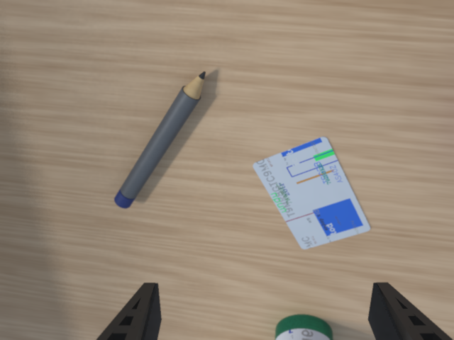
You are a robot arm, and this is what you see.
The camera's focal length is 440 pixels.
Q: L/R offset to the card @ (312,193) from the tips?
A: right by 0.05 metres
Q: how should u move the fingers to reach the marker @ (160,142) (side, height, depth)
A: left by 0.06 metres, then up by 0.00 metres, then forward by 0.15 metres
Q: whats the distance gripper tips -> pixel (356,249)
A: 0.20 metres
Q: Which side of the fingers is pixel (369,149) on, and how far over?
A: right by 0.08 metres
Q: Move the end effector until it points at pixel (23,6) — how far in each direction, sideways and vertical?
A: left by 0.14 metres, then up by 0.08 metres
Q: How far must you still advance to be level with the card @ (312,193)?
A: 0.16 metres
